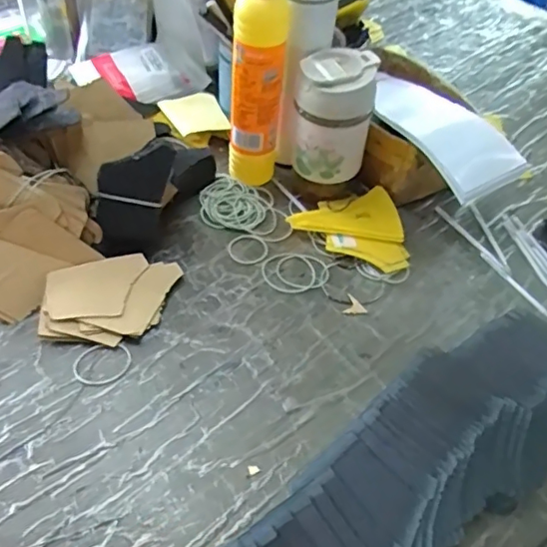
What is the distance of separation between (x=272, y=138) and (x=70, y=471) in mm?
393

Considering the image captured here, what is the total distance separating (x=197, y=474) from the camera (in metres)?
0.428

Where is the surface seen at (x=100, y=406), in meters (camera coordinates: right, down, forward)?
(-0.143, 0.110, 0.459)

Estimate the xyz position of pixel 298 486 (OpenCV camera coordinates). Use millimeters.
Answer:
(19, 161, 420)

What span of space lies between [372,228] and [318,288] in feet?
0.335

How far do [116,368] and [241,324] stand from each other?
0.120 meters

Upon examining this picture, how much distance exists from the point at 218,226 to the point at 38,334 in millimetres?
218

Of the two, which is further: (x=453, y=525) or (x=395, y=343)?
(x=395, y=343)

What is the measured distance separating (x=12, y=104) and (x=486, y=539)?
55.3 cm

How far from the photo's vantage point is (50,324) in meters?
0.493

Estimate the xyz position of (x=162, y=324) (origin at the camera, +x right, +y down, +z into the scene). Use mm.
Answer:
(-103, 48, 517)

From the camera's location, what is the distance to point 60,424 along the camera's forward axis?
44.5 cm

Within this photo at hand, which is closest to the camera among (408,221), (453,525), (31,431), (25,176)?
(453,525)

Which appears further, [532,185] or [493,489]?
[532,185]

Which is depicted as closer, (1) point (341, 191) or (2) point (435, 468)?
(2) point (435, 468)

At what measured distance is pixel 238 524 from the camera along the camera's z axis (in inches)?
15.94

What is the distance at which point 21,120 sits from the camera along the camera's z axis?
1.704 ft

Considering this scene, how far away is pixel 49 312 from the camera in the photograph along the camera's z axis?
49.7cm

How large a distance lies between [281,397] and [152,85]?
0.474 metres

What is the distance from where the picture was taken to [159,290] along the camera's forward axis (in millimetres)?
532

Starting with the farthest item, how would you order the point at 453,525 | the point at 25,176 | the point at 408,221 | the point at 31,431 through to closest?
the point at 408,221 → the point at 25,176 → the point at 31,431 → the point at 453,525

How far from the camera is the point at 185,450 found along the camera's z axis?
1.445ft

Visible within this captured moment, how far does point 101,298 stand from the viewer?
1.673 feet
